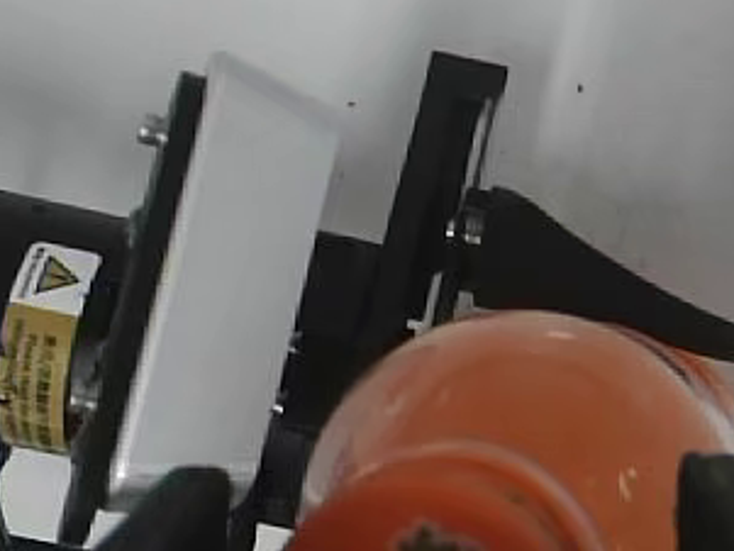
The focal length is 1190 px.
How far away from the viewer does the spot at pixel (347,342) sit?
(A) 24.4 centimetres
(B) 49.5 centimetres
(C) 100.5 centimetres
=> A
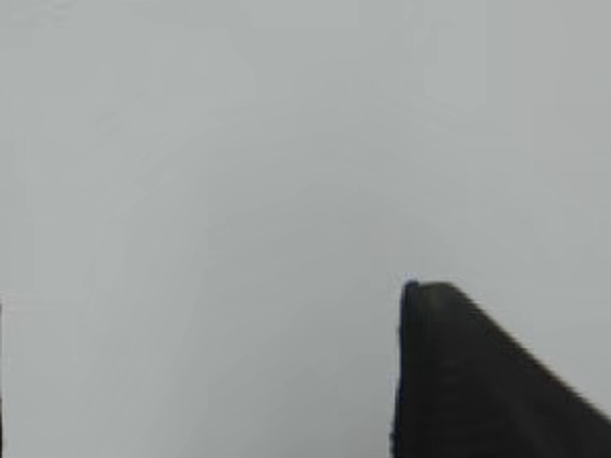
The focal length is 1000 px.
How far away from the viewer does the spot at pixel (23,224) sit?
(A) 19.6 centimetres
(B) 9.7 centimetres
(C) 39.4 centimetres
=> C
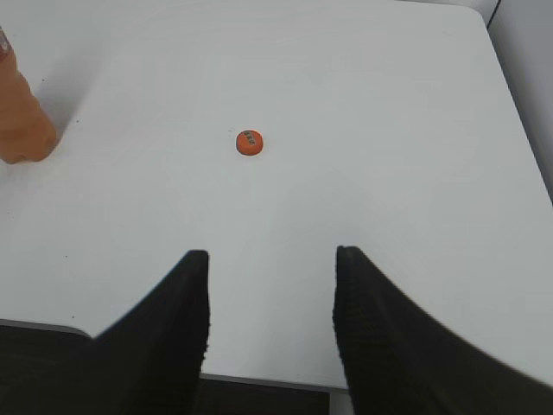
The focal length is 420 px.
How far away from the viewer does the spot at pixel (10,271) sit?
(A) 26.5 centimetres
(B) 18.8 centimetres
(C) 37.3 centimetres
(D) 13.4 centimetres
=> C
